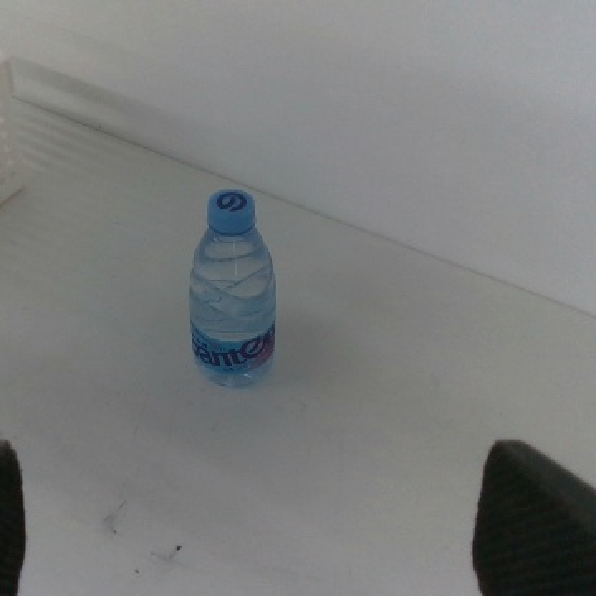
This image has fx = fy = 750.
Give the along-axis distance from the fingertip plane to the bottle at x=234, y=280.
About 381 millimetres, forward only.
